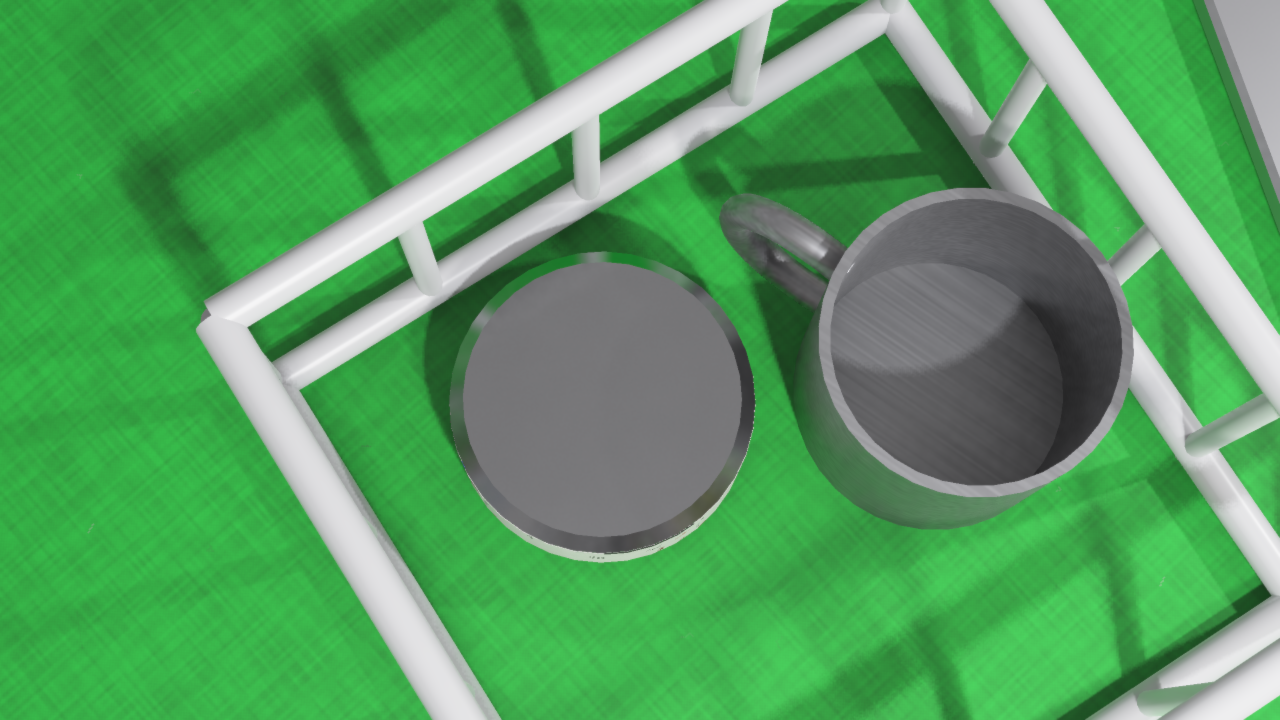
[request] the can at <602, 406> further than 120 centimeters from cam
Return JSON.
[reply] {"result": false}
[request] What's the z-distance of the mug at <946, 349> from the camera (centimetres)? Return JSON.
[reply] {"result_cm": 61.4}
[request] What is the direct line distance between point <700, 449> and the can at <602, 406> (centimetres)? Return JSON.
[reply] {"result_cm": 2.9}
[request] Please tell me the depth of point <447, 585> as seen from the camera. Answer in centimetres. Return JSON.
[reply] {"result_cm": 60.3}
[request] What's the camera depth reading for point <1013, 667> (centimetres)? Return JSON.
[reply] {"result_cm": 60.1}
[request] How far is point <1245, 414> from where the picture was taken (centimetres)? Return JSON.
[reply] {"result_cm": 54.5}
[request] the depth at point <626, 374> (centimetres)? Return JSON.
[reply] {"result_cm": 58.0}
